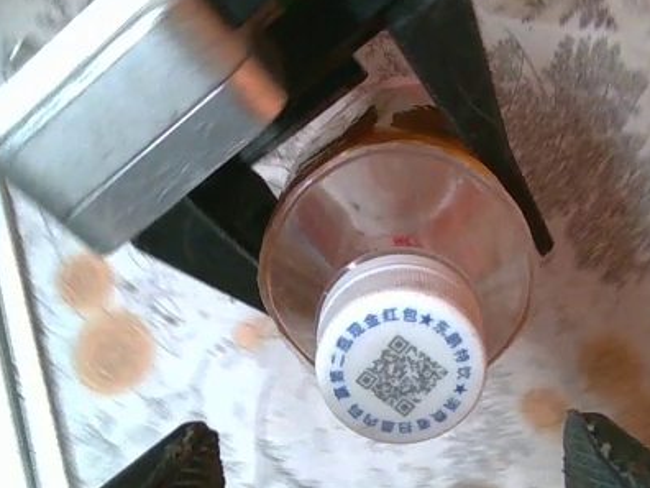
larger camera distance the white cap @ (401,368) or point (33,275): Point (33,275)
